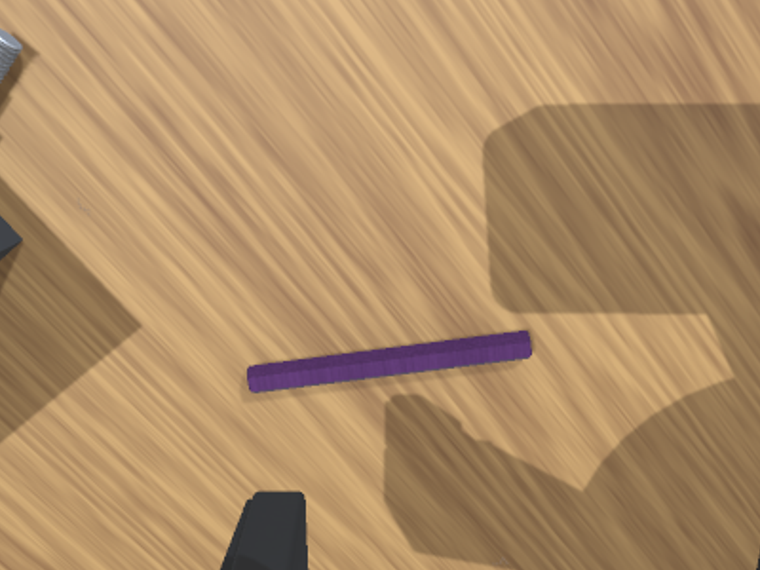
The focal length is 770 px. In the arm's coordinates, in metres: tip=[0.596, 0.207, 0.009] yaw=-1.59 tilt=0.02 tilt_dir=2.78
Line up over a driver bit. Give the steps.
Driver bit: at (390, 361)
Where the gripper would land: (482, 364)
Offset right in the picture ≈ -0.018 m
Offset up in the picture ≈ 0.002 m
Picture right, in the arm's axes = (cos(yaw), sin(yaw)) = (cos(-1.59), sin(-1.59)) = (-0.019, -1.000)
Picture up, in the arm's axes = (-sin(yaw), cos(yaw)) = (1.000, -0.019)
Move = offset right * picture right + offset up * picture up = -0.018 * (-0.019, -1.000) + 0.002 * (1.000, -0.019) = (0.002, 0.018) m
New position = tip + move = (0.596, 0.207) + (0.002, 0.018) = (0.598, 0.225) m
Length of the move = sqrt(0.002^2 + 0.018^2) = 0.018 m
Lined up before moving (within 0.02 m)? 0.018 < 0.02, so yes
